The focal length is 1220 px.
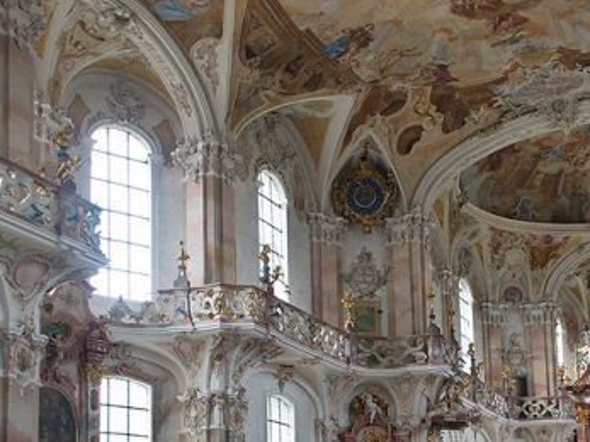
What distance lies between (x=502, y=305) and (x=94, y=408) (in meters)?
20.5

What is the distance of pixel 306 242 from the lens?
2953 cm

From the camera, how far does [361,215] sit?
30.8m

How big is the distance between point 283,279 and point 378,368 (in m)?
3.47

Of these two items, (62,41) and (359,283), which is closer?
(62,41)

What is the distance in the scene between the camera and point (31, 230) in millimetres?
16608

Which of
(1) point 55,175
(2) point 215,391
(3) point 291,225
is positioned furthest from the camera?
(3) point 291,225

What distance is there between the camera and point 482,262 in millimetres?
38826

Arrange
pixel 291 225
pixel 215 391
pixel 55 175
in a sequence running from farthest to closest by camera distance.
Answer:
1. pixel 291 225
2. pixel 215 391
3. pixel 55 175

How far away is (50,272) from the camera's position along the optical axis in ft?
58.4

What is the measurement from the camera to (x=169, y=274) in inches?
968

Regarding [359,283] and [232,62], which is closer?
[232,62]

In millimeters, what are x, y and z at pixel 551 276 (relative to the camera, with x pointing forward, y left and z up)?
(39682, -8450, -1810)

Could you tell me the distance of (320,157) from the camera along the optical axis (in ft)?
96.4

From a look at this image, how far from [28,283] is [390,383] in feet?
44.7

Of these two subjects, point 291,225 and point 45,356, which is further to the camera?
point 291,225

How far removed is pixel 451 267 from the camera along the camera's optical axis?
116 ft

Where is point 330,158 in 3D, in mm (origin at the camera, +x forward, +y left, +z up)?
(29314, -860, 1481)

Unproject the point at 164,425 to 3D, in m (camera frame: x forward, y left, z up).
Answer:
(23.86, 2.55, -3.99)

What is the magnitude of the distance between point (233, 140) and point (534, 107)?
9050 mm

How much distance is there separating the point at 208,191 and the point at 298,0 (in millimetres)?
4186

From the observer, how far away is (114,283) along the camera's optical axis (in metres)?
23.7

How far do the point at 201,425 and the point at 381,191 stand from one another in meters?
9.87
